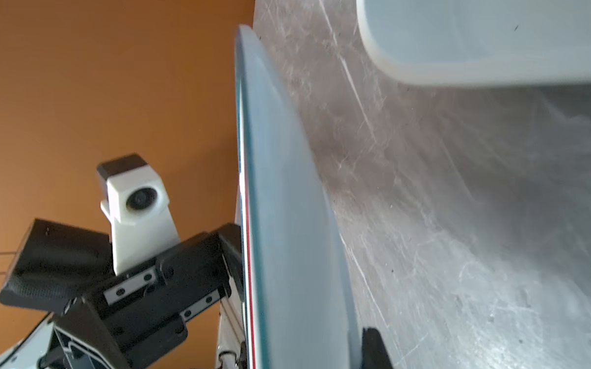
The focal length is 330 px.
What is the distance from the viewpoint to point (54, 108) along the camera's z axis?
0.684 m

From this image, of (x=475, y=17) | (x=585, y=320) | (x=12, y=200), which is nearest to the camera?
(x=585, y=320)

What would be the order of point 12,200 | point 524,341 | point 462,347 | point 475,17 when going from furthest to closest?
1. point 12,200
2. point 462,347
3. point 475,17
4. point 524,341

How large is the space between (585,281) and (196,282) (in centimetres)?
28.7

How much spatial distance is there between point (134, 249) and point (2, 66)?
576 mm

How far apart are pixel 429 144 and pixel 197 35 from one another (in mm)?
636

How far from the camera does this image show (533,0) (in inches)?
7.10

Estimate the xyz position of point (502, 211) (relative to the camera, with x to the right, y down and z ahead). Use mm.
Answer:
(137, 17, 203)

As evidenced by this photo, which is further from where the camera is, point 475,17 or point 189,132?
point 189,132

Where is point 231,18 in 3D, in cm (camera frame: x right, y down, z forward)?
(-14.0, -35.4, 75.5)

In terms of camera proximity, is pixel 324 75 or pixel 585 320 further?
pixel 324 75

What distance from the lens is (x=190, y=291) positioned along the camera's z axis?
1.027 feet

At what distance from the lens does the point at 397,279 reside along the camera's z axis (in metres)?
0.298

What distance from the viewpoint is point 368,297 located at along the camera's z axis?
33.5 cm

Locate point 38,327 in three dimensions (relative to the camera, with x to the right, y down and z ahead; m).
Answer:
(-0.263, 0.138, 0.402)

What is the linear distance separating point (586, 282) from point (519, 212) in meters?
0.048

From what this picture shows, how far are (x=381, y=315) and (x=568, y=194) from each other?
199mm

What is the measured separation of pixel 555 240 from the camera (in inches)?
6.85

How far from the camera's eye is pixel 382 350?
0.084 meters

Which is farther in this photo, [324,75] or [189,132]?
[189,132]

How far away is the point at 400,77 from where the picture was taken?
16.8 centimetres

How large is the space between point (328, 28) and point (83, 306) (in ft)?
1.218

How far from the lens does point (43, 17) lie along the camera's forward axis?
65.1cm
